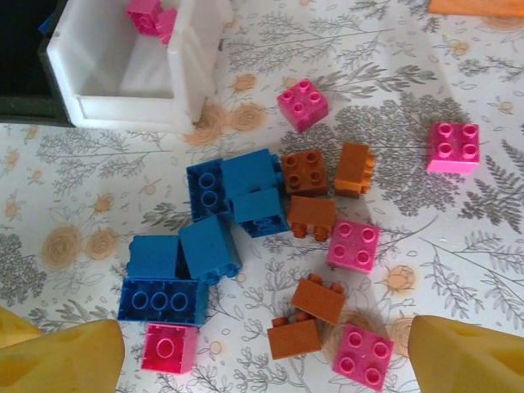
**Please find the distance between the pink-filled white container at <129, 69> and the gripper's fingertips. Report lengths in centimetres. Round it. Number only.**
35

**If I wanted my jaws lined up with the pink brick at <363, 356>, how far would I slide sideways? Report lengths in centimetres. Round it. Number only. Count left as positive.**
-6

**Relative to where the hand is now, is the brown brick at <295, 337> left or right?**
right

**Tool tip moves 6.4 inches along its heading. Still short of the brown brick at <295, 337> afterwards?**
No.

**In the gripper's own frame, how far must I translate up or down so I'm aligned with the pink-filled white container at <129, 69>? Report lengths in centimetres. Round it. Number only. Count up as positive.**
5

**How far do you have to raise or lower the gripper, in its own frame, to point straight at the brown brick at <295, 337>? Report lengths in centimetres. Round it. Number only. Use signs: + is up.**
-9

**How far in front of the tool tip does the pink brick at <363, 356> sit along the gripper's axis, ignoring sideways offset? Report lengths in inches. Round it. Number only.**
3

